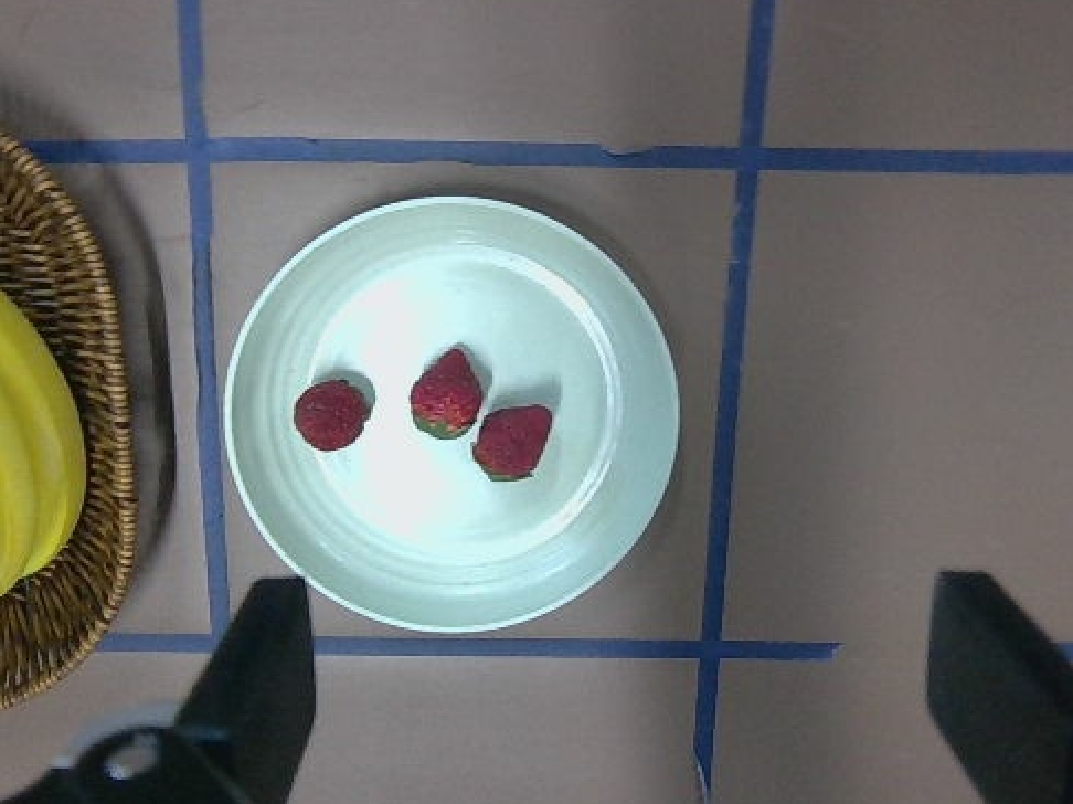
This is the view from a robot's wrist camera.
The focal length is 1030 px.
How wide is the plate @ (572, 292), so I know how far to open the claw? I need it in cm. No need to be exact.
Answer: Around 20 cm across.
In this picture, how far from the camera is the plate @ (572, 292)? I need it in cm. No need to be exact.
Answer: That's 45 cm.
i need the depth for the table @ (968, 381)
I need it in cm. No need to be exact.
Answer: 47 cm from the camera.
